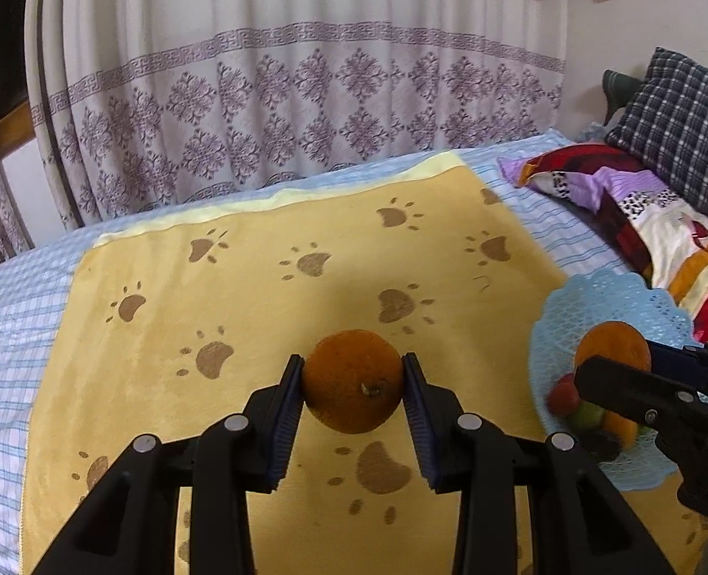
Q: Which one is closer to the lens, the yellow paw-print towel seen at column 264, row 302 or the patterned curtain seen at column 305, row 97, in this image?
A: The yellow paw-print towel.
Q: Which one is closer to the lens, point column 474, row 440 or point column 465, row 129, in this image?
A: Point column 474, row 440.
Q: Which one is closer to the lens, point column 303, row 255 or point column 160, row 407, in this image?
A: Point column 160, row 407.
